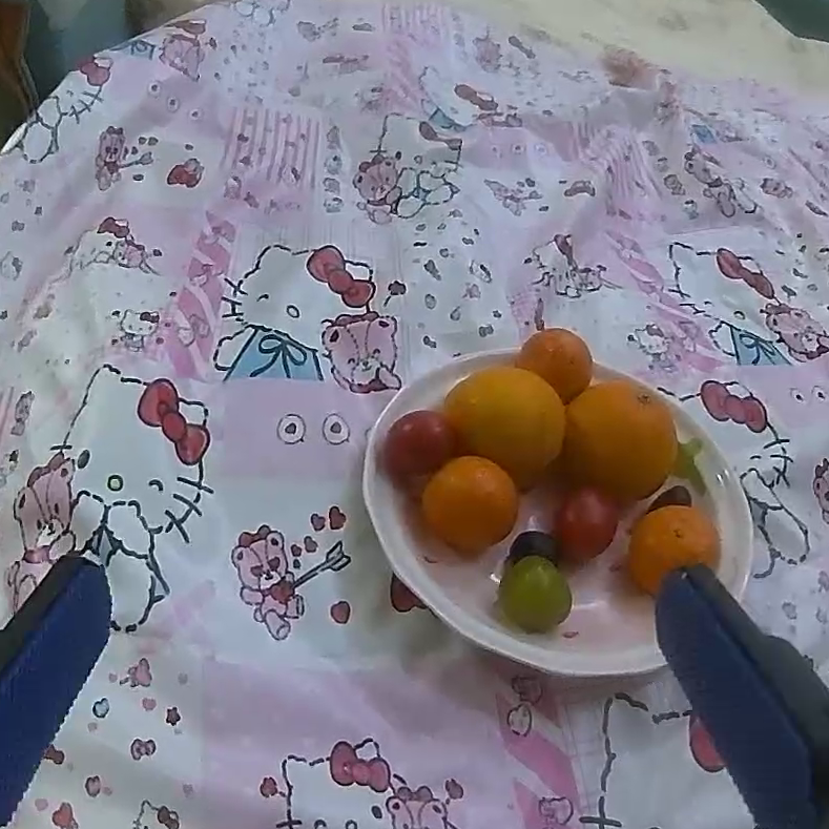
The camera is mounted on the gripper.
Compared to the small orange at (473, 495), does the white plate at (607, 637) lie to the left or the right in this wrist-camera image?
A) right
B) left
Answer:
A
Vertically in the frame, which direction is the small orange at (473, 495) from the white plate at (607, 637): down or up?
A) up
B) down
Answer:
A
Is the small orange at (473, 495) broader than 2 cm?
A) Yes
B) No
Answer:
A
